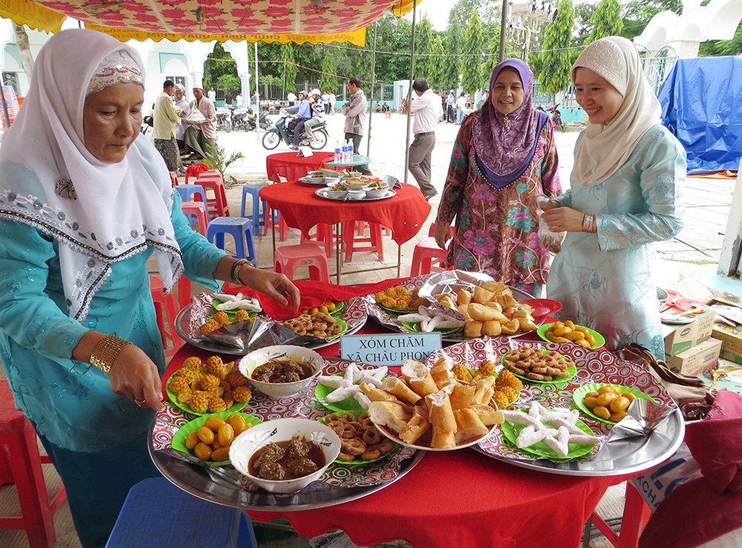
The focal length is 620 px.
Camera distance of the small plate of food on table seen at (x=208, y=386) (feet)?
Looks like 3.9 feet.
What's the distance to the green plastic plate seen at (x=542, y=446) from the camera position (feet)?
It's 3.4 feet away.
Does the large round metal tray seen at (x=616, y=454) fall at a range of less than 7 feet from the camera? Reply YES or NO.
YES.
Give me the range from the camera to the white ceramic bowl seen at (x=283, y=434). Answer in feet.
Roughly 3.5 feet.
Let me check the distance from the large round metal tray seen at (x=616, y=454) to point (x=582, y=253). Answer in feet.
About 2.7 feet.
